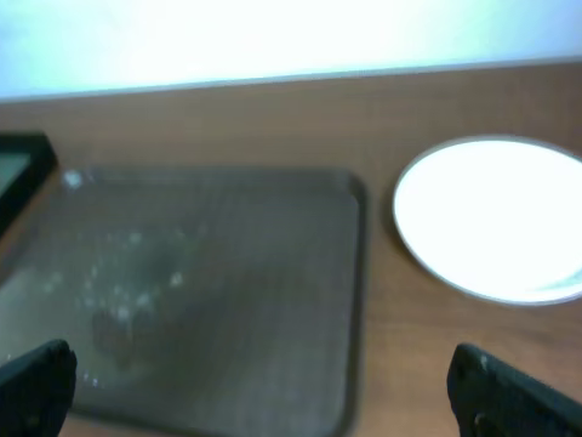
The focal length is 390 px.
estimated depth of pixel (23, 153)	56.1 centimetres
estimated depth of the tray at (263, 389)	31.5 centimetres
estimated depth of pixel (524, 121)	49.5 centimetres
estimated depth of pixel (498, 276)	35.6 centimetres
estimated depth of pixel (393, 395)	30.4 centimetres
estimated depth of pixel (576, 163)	39.7 centimetres
